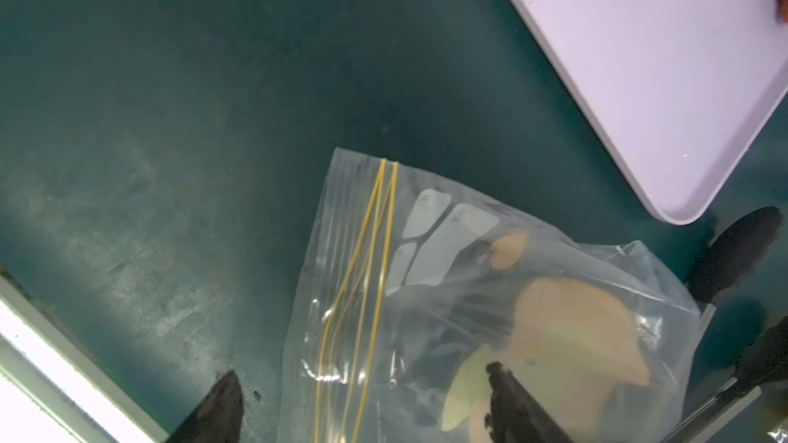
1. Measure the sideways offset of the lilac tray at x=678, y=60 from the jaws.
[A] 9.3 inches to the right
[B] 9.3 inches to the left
A
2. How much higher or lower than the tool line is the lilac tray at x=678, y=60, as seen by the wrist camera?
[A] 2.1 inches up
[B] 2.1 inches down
A
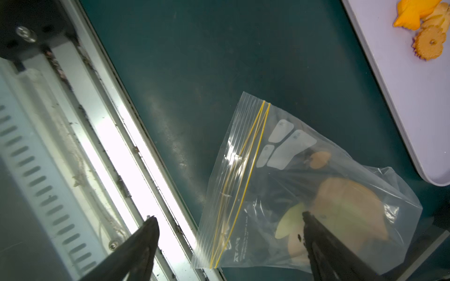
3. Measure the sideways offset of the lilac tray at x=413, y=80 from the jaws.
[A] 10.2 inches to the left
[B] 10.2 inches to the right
B
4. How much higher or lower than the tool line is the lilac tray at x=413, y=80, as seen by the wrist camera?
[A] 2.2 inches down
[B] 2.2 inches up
B
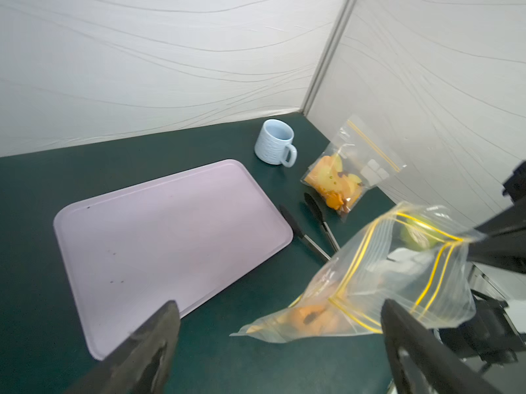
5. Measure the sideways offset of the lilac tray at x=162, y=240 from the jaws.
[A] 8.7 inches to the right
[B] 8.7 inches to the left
B
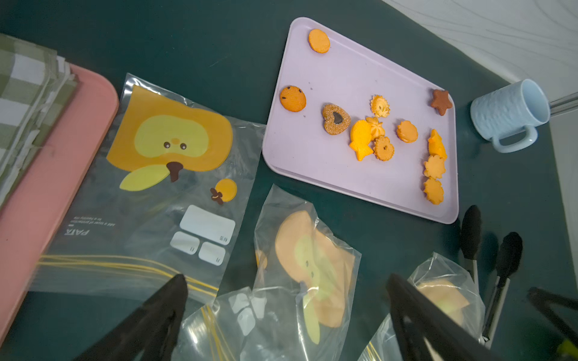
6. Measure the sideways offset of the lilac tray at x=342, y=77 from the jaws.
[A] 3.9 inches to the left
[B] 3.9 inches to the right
B
